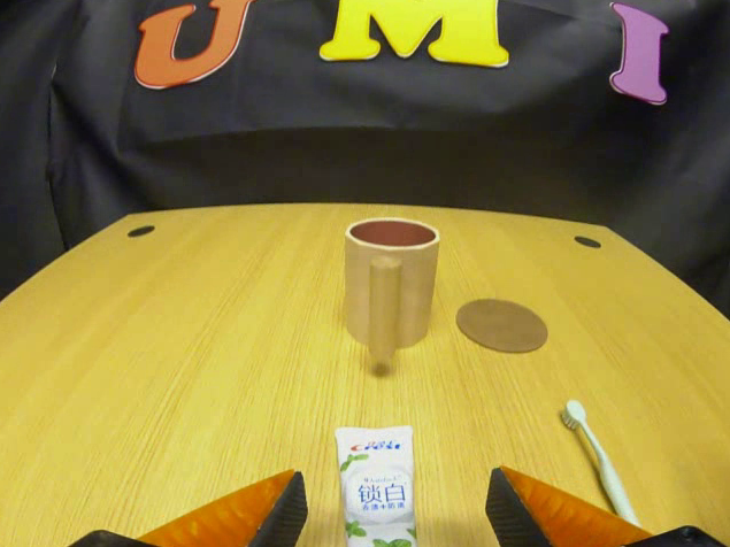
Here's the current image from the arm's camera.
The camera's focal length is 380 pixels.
Q: the depth at pixel (581, 190)?
1. 634 mm
2. 1527 mm
3. 984 mm
A: 1
Q: For this image, determine the depth of pixel (475, 302).
1. 351 mm
2. 565 mm
3. 219 mm
A: 1
Q: Tell me which of pixel (283, 141) and pixel (631, 377) sits nearer to the lens.
1. pixel (283, 141)
2. pixel (631, 377)
A: 2
Q: Let me know the depth of pixel (198, 214).
1. 1436 mm
2. 2111 mm
3. 664 mm
4. 977 mm
A: 3
Q: Estimate how far from the lens pixel (504, 493) is.
1. 22 mm
2. 229 mm
3. 48 mm
4. 105 mm
A: 4
Q: Checking: how far is pixel (467, 343) from my camera right now?
1. 292 mm
2. 138 mm
A: 1
